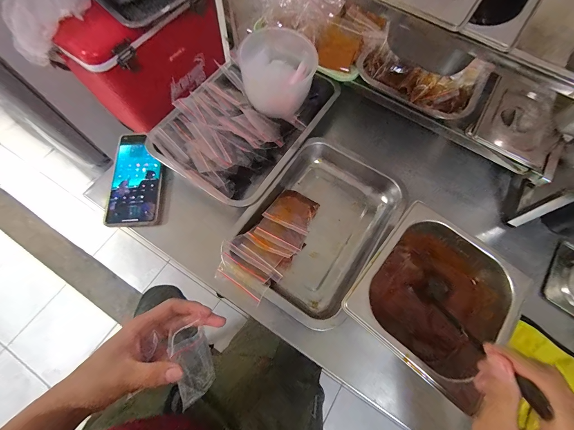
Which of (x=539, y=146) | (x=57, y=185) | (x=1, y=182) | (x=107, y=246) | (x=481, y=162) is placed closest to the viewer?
(x=539, y=146)

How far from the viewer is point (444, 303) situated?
0.347 meters

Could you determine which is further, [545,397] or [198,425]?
[198,425]

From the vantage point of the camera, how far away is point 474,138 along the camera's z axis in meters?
0.425

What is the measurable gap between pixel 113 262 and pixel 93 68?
902 millimetres

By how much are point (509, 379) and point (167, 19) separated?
795mm

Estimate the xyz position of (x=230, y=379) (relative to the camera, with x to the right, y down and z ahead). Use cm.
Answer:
(-9.8, 28.7, 47.7)

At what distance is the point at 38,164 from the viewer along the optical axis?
1425 mm

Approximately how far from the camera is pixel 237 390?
46.7 cm

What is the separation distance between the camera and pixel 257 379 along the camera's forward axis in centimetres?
47.9

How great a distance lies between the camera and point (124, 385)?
10.90 inches

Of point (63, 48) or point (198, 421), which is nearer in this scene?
point (198, 421)

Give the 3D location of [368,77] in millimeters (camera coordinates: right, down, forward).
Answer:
(140, -235, 453)

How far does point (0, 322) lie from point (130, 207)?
121.1cm

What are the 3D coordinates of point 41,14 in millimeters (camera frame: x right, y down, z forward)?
(-466, -384, 520)

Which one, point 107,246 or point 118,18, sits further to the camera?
point 107,246

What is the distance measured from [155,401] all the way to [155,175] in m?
0.374

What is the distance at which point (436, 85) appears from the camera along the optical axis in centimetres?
40.0

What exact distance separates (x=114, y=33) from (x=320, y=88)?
41.9cm

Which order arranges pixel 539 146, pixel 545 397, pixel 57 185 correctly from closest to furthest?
pixel 545 397 → pixel 539 146 → pixel 57 185

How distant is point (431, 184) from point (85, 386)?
0.648m

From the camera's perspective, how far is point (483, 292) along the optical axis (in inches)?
12.72

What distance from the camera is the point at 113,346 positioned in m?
0.297
